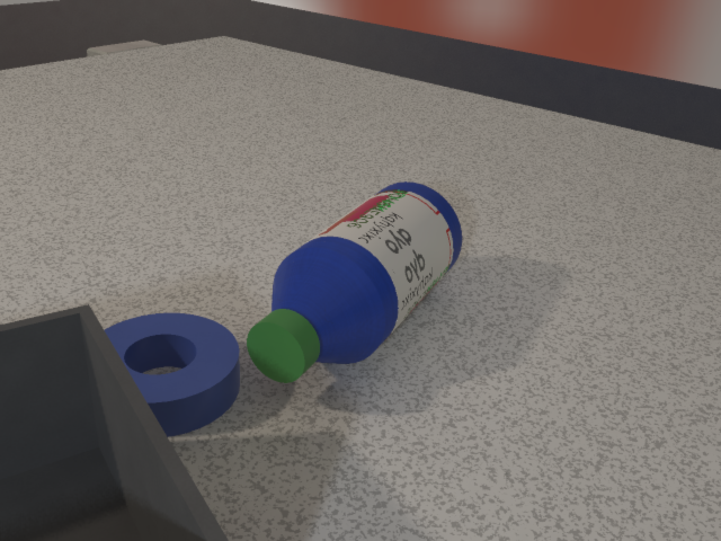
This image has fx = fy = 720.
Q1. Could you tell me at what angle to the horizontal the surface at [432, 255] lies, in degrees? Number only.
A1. 69

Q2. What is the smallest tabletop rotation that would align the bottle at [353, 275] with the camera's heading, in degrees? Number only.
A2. 26

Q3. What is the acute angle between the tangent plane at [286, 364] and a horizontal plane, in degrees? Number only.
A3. 90

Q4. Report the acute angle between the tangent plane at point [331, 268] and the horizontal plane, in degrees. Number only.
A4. 34

